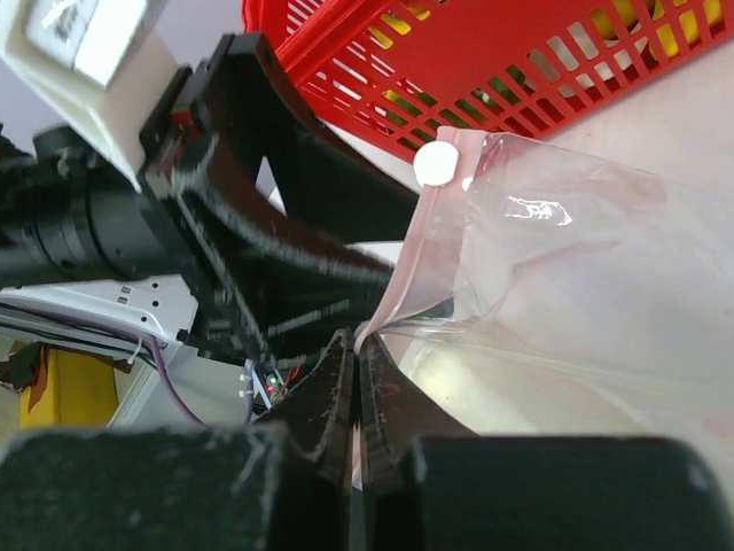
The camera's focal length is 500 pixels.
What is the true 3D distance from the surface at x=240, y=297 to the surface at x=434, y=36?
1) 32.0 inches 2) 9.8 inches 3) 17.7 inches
2)
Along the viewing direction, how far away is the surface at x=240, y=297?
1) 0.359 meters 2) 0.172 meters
2)
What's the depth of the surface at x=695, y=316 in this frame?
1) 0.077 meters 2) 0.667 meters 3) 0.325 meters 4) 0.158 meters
3)
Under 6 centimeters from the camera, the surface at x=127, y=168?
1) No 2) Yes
1)
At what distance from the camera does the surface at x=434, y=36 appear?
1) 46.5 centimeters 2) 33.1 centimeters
2)
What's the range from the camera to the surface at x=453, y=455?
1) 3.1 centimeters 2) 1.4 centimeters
1)
